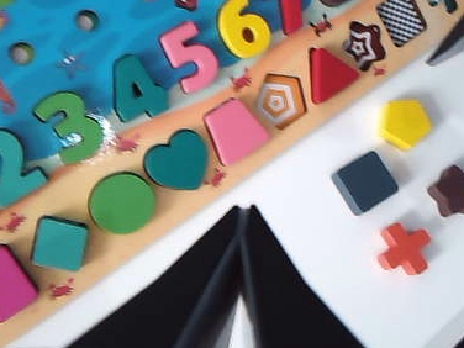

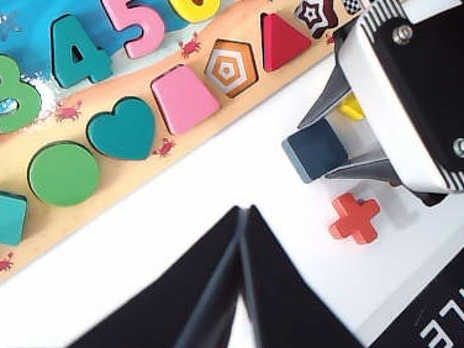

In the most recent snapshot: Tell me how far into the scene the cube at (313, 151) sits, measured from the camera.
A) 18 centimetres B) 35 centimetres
B
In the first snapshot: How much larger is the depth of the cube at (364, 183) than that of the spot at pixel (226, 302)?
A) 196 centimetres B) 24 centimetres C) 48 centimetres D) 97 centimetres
B
